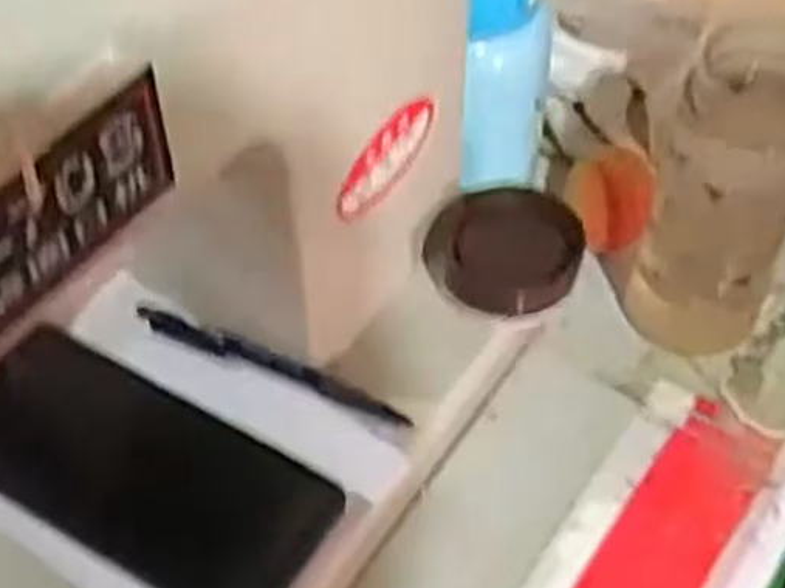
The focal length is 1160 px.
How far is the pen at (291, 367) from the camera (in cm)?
51.7
